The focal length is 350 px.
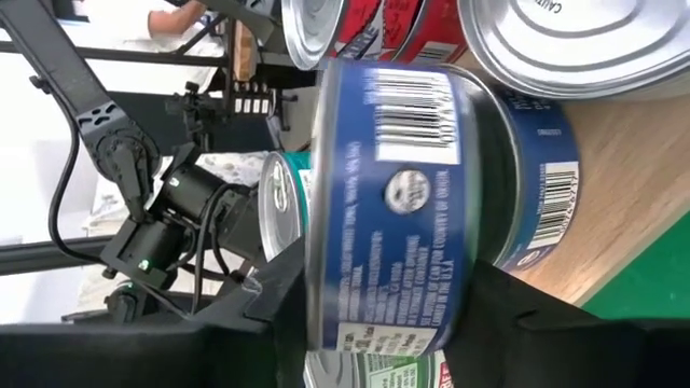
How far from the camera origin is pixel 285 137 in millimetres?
3613

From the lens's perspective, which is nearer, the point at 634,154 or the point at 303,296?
the point at 303,296

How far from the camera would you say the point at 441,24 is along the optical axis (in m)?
0.136

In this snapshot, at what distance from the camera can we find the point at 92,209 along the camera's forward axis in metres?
2.833

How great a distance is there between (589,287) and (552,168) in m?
0.044

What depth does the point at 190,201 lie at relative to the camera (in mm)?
364

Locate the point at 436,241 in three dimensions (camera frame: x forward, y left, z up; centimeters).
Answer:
(6.9, -1.9, -1.0)

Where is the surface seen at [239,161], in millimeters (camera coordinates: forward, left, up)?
(3636, 1063, 308)

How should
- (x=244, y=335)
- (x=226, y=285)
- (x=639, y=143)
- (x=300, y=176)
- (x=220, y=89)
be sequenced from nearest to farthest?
(x=244, y=335) < (x=639, y=143) < (x=300, y=176) < (x=226, y=285) < (x=220, y=89)

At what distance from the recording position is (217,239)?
36.3 centimetres

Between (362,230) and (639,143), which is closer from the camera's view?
(362,230)

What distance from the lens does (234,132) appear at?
142.35 inches

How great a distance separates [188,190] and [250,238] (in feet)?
0.282

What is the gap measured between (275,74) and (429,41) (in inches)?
62.10

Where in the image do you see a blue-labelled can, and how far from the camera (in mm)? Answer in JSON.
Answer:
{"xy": [389, 216], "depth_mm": 68}

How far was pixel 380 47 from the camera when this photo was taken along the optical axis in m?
0.138

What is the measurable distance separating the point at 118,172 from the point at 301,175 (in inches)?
9.51

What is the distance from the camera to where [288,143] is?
11.662 ft
